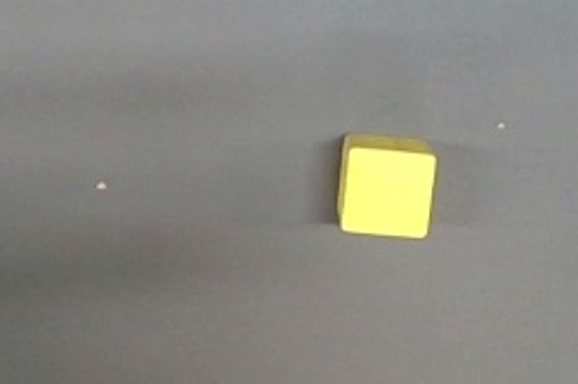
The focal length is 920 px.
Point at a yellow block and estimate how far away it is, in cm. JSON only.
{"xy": [385, 189], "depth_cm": 51.8}
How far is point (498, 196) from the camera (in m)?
0.566
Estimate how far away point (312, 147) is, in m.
0.560
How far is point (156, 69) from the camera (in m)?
0.549
